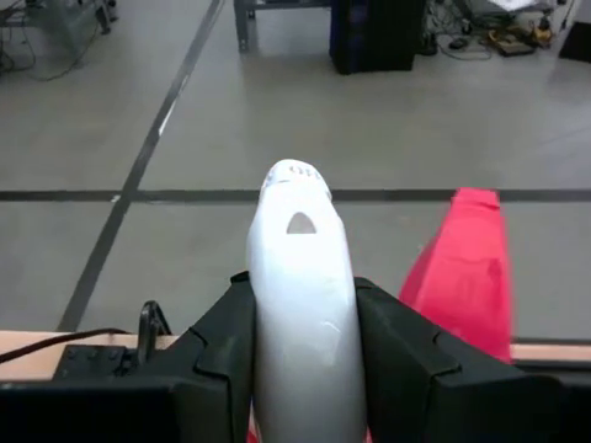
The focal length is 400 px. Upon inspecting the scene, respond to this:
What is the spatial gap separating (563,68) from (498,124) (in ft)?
2.601

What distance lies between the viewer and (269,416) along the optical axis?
0.082 m

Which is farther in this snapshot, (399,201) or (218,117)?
(218,117)

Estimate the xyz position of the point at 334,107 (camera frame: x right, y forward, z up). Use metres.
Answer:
(0.217, 2.311, 0.652)

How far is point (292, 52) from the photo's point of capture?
9.167 ft

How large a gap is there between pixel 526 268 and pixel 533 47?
1895 mm

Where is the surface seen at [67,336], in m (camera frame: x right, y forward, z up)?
(-0.228, 0.379, -0.115)

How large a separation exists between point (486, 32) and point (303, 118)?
1590 millimetres

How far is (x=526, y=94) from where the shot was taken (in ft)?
7.730

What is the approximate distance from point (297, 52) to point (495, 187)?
5.424 ft

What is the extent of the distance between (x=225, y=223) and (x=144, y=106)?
115.2 cm

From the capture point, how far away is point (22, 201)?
180.8 cm

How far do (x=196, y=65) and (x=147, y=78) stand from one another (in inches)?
13.50

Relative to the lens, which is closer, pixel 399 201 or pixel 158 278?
pixel 158 278

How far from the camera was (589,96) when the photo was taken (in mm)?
2308

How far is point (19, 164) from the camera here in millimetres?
2004

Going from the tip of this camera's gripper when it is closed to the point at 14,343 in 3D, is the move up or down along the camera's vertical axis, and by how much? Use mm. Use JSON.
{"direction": "down", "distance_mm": 108}

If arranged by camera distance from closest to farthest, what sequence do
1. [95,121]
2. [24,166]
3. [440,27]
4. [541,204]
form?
[541,204] < [24,166] < [95,121] < [440,27]

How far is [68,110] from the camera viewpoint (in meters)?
2.357

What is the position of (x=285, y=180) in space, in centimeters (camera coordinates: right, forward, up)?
(-0.3, 11.2, 1.1)

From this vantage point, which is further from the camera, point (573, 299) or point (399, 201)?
point (399, 201)

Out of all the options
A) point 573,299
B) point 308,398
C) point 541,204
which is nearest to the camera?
point 308,398

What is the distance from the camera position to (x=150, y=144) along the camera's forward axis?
82.47 inches

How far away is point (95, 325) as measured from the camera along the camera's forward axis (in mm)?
1362

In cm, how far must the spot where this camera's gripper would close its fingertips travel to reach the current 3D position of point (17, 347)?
41.5

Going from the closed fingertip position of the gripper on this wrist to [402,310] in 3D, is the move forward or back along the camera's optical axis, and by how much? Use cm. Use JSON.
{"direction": "back", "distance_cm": 2.4}

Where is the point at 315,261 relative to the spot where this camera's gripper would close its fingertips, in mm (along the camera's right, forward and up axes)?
(2, -19, 11)
